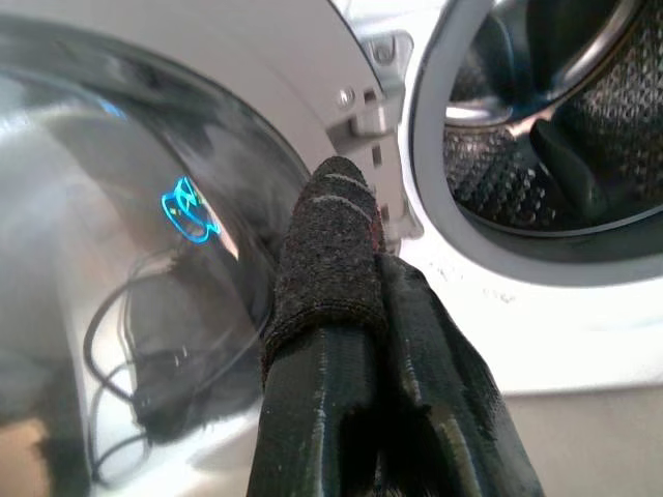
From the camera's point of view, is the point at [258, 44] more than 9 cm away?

yes

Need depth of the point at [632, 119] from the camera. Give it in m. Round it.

Looks like 0.59 m.

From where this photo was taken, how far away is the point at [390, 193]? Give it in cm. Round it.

That's 32 cm.

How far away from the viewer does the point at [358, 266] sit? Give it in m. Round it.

Roughly 0.07 m.

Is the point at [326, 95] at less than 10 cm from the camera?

no

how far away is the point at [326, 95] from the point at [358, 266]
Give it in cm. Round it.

The distance is about 20 cm.

